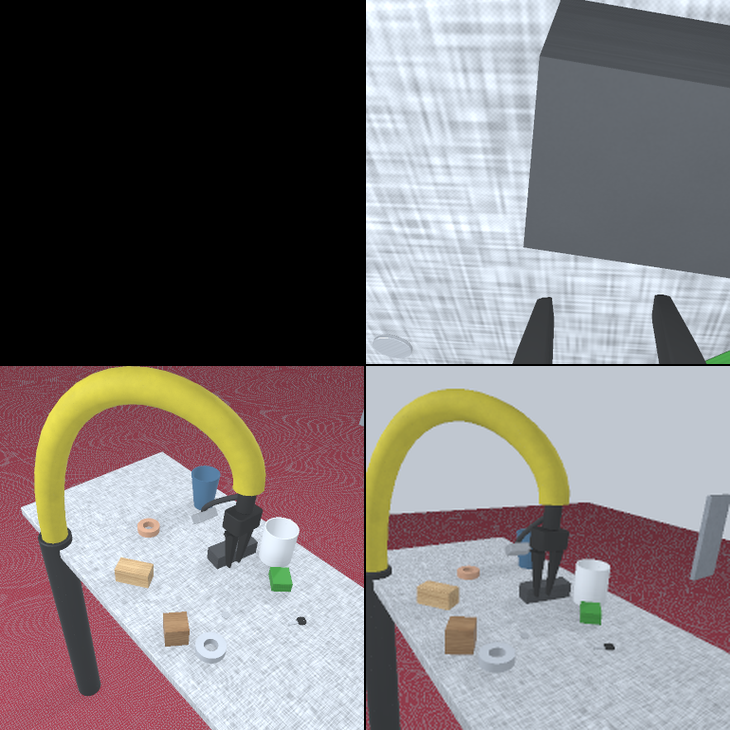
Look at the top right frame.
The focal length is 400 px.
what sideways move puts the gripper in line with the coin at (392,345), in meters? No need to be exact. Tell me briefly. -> Taken left-right from the claw, the coin at (392,345) is located 0.10 m to the left.
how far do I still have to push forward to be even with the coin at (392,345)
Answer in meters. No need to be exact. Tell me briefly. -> The along-axis distance from the fingertips to the coin at (392,345) works out to 0.04 m.
